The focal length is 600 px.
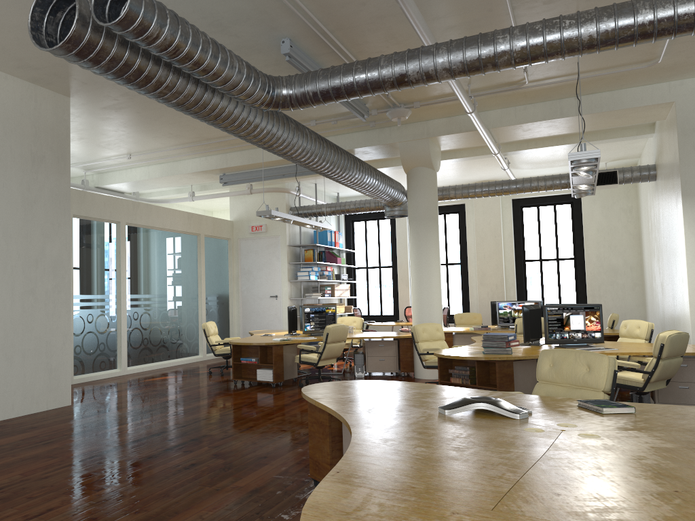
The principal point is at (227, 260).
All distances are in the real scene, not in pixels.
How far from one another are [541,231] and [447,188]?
11740 mm

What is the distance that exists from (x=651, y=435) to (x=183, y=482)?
318 centimetres

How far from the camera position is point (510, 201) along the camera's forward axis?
15911mm

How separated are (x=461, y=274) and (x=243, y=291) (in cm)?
621

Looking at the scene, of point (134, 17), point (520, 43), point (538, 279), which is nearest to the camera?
point (134, 17)

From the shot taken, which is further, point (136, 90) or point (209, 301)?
point (209, 301)

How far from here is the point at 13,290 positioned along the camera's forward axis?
7760 millimetres

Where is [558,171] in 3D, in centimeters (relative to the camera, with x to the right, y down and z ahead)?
(820, -221, 1487)

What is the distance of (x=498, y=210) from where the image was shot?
52.0 ft

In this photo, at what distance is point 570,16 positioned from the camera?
4811mm

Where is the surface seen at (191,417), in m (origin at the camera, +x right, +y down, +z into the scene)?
(-0.45, 1.94, 7.44)

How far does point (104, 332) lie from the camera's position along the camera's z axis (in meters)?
11.5

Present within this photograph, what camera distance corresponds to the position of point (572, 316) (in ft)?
25.6

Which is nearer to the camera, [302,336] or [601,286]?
[302,336]

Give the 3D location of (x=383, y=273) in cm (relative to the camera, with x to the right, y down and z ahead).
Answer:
(608, 51, 2339)

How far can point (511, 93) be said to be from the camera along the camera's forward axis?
8.99 metres

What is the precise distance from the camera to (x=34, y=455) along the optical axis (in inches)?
226

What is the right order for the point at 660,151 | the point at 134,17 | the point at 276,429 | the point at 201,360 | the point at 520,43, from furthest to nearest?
the point at 201,360, the point at 660,151, the point at 276,429, the point at 520,43, the point at 134,17

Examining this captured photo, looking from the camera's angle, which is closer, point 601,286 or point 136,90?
point 136,90

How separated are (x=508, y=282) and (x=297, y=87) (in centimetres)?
1218

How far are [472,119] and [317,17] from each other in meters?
3.58

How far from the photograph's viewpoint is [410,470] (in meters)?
2.47

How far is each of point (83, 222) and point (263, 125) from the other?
532 centimetres
